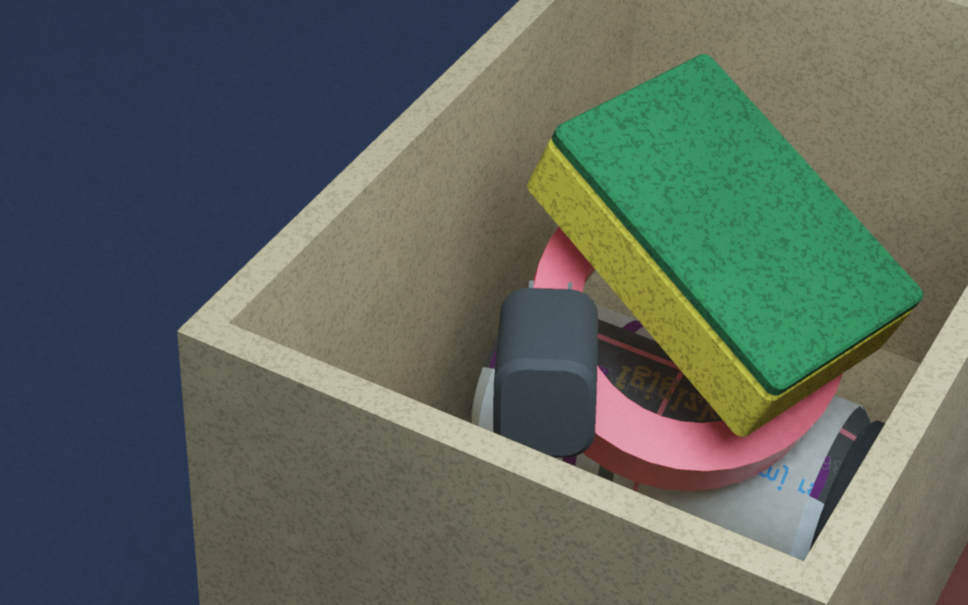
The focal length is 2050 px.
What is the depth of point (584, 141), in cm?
65.8
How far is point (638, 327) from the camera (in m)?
0.748
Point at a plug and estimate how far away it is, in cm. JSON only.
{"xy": [547, 370], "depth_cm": 61.6}
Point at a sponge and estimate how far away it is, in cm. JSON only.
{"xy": [722, 241], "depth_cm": 65.2}
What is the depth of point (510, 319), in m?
0.640
